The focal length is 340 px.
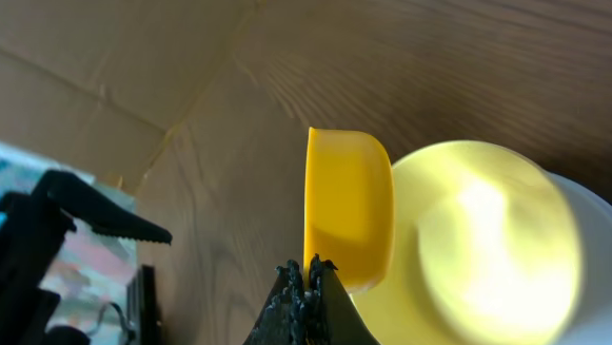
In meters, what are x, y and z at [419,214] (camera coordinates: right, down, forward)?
(0.076, 0.028, 0.232)

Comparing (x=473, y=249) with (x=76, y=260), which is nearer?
(x=473, y=249)

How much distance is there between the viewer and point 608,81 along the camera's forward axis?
0.227 metres

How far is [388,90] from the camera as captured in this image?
374 millimetres

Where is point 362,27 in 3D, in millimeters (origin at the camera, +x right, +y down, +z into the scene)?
(76, -193, 457)

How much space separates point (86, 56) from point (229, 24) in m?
0.323

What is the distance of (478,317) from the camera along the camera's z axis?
0.601 ft

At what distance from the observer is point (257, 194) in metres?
0.475

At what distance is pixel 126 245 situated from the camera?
1.009 m

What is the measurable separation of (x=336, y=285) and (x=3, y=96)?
929 millimetres

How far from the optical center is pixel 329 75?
0.468m

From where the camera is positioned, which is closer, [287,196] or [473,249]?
[473,249]

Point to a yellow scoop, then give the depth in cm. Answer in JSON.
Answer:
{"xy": [348, 204], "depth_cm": 10.6}

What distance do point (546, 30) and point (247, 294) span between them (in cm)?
38.7

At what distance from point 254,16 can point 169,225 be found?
1.681ft

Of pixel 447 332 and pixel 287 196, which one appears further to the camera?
pixel 287 196

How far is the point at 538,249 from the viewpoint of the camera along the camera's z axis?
17.7 centimetres

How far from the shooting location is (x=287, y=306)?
71 mm
